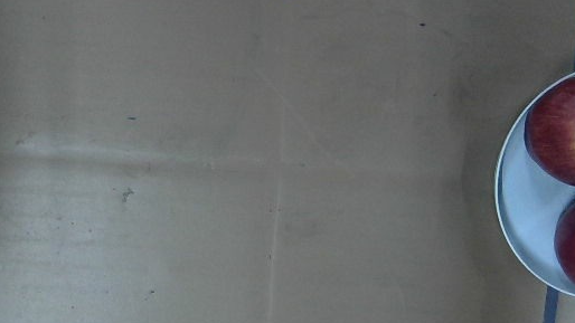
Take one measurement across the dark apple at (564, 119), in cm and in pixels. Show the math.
True size ≈ 6.9 cm
Endpoints: (564, 81), (564, 181)
Size in pixels = 181 - 81 = 100 px
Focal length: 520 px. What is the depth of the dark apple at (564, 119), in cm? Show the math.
Distance = focal length · true size / size in pixels = 520 · 6.9 / 100 = 35.9 cm
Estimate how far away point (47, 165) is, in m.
0.409
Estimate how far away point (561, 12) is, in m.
0.395
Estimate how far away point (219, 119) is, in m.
0.405
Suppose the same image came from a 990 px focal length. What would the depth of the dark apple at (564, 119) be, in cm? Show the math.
Distance = focal length · true size / size in pixels = 990 · 6.9 / 100 = 68.3 cm
